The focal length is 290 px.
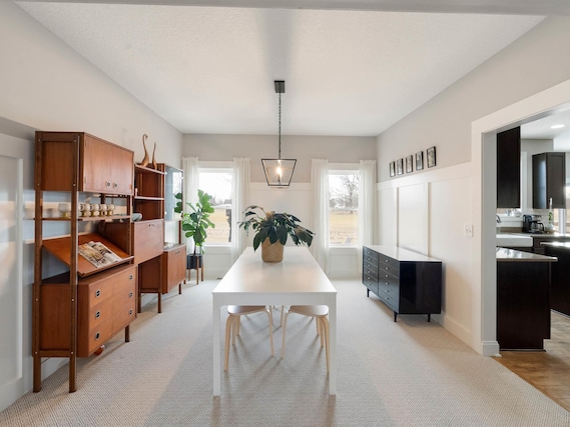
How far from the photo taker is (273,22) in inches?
88.4

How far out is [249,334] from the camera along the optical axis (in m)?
3.14

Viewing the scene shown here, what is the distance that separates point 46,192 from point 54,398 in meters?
1.56

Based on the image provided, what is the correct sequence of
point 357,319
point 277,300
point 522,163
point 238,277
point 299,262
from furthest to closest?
point 522,163 → point 357,319 → point 299,262 → point 238,277 → point 277,300

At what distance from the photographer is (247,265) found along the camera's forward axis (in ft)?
9.35

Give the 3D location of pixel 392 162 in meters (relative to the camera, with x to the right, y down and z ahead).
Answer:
(1.85, -0.88, 5.05)

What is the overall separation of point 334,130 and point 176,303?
3.94 meters

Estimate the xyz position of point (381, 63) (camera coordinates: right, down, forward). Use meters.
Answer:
(0.94, -1.47, 2.87)

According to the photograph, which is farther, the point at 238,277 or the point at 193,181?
the point at 193,181

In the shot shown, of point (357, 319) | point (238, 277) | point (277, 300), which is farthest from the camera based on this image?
point (357, 319)

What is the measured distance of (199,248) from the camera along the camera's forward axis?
5478 millimetres

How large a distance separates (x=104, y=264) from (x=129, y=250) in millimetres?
476

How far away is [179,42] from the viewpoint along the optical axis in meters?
2.52

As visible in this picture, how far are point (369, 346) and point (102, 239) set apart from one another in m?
2.93

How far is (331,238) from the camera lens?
5.95 meters

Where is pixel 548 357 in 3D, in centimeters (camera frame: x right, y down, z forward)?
(245, 134, 272)

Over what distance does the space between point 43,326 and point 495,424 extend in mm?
3232

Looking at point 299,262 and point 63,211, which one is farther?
point 299,262

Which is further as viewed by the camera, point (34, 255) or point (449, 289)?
point (449, 289)

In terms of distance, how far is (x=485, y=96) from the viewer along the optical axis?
279cm

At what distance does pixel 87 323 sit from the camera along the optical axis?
2.24 m

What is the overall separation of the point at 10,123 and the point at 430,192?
421cm

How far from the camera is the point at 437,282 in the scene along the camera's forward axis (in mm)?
3446
